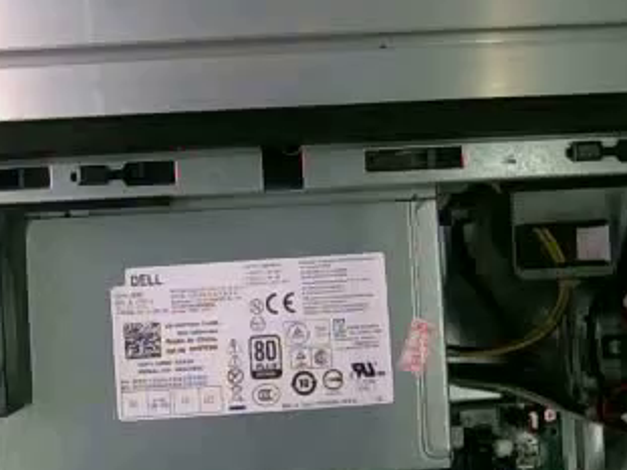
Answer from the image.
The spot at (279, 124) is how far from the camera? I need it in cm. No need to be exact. Roughly 21 centimeters.
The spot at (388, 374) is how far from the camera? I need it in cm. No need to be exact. Roughly 23 centimeters.
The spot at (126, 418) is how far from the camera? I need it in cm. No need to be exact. Roughly 22 centimeters.
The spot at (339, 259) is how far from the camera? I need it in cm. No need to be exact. Roughly 23 centimeters.
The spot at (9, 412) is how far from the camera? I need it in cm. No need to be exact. Roughly 21 centimeters.
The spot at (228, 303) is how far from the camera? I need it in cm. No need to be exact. Roughly 22 centimeters.
